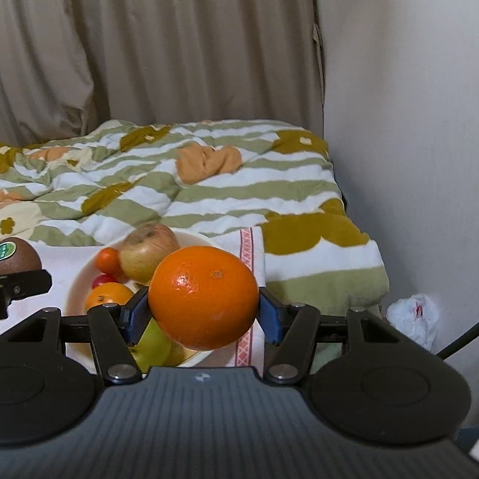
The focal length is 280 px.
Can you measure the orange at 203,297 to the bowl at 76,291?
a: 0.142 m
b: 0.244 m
b: 0.244 m
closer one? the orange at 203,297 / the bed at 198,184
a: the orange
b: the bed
a: the orange
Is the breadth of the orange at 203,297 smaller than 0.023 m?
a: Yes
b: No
b: No
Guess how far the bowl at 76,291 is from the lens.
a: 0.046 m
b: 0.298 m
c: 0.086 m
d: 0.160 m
b: 0.298 m
